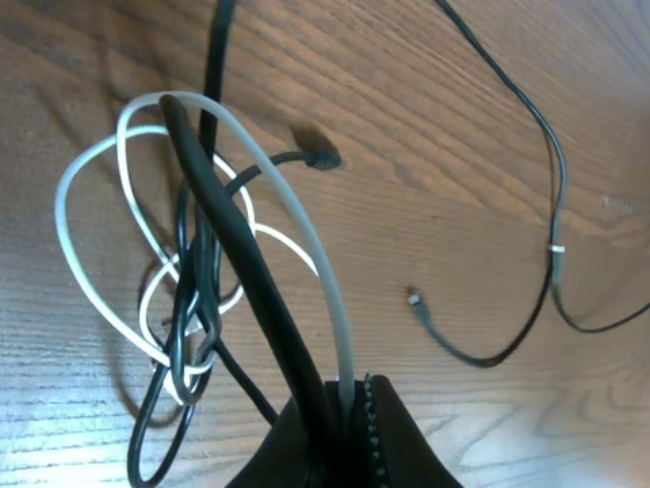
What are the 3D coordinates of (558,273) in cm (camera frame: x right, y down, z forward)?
(23.7, 3.0, 43.4)

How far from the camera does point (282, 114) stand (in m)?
0.24

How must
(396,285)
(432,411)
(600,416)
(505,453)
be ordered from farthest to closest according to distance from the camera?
1. (600,416)
2. (505,453)
3. (432,411)
4. (396,285)

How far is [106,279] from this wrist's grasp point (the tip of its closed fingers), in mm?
152

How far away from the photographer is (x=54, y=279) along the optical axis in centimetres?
19.4

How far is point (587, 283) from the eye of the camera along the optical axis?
475 mm

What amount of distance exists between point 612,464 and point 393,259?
1.864 feet

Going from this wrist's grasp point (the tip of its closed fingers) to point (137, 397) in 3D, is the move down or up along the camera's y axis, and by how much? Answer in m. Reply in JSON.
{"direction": "down", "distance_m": 0.042}

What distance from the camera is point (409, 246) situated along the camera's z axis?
310 millimetres

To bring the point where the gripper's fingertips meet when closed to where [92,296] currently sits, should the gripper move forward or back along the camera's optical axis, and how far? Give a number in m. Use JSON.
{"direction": "forward", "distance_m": 0.108}

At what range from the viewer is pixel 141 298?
0.21 meters

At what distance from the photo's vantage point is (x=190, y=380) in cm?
23.3

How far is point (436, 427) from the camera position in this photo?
361 mm

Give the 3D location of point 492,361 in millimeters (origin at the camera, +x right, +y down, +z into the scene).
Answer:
(152, 107, 392)

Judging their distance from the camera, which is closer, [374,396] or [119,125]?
[374,396]

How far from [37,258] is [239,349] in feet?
0.35

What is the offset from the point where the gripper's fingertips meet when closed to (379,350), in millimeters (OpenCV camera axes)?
(35, 41, 215)

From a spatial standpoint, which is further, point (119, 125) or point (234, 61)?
point (234, 61)

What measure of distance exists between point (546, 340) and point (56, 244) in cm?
43.7

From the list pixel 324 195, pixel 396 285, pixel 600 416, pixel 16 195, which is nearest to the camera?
pixel 16 195

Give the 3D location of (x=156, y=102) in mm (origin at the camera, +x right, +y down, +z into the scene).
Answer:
(-76, -64, 203)

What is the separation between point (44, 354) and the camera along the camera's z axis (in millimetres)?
196

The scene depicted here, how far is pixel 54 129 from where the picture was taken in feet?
0.61

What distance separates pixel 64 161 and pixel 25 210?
0.082ft

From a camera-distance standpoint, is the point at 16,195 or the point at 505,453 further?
the point at 505,453

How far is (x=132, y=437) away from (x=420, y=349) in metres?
0.20
